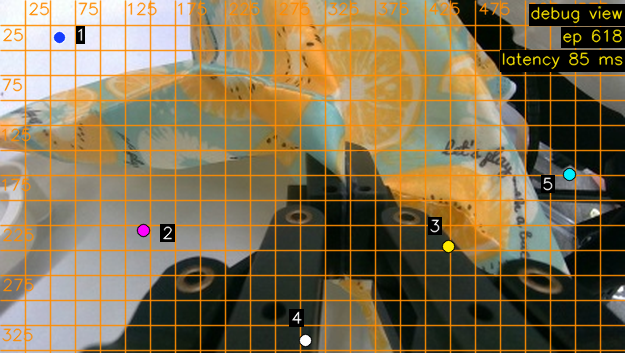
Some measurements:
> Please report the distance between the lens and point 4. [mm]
Looks like 46 millimetres.
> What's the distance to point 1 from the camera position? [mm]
246 millimetres.
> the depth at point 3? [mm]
About 66 millimetres.
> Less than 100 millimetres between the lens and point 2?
no
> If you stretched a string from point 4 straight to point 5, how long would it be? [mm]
Estimated: 2551 millimetres.
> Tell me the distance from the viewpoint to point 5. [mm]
I'd estimate 2009 millimetres.
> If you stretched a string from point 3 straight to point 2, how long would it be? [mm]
My estimate is 184 millimetres.
